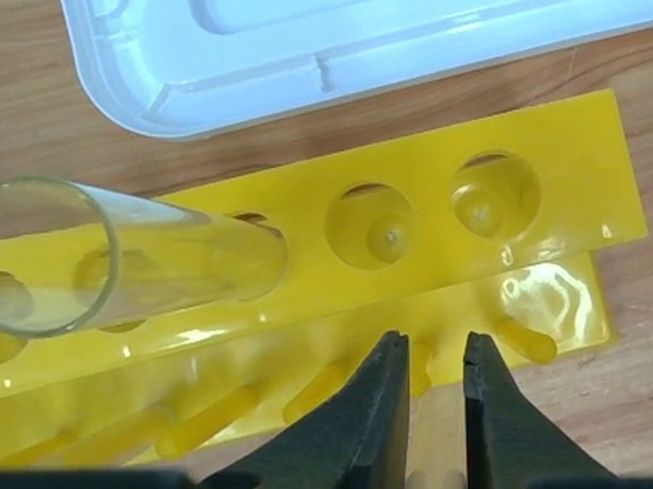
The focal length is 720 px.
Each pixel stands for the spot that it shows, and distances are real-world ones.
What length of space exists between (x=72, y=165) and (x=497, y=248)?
17.9cm

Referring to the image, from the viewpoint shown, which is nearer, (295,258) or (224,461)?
(295,258)

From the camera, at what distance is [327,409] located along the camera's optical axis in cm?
10.2

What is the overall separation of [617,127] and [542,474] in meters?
0.116

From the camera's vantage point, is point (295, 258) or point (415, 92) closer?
point (295, 258)

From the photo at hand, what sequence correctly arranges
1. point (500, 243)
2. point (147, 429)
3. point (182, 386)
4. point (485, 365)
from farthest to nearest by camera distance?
point (182, 386)
point (147, 429)
point (500, 243)
point (485, 365)

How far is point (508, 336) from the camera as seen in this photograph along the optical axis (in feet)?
0.736

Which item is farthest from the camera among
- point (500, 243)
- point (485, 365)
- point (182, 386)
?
point (182, 386)

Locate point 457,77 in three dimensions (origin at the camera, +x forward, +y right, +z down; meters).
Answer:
(0.264, 0.049, -0.062)

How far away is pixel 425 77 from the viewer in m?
0.257

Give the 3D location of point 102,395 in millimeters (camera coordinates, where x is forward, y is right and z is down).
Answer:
(268, -76, 53)

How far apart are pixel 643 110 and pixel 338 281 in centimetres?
15.0

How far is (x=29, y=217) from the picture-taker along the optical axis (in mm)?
92

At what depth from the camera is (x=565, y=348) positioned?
0.238 metres

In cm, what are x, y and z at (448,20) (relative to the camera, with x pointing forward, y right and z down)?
(26.2, 4.6, -8.3)

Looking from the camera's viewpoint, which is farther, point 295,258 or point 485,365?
point 295,258

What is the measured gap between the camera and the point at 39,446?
0.824 ft

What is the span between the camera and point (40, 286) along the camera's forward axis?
0.308 ft

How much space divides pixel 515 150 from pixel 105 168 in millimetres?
170

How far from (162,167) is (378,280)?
0.134 meters

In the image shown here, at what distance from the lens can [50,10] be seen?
291 millimetres

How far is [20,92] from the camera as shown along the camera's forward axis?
29.2cm
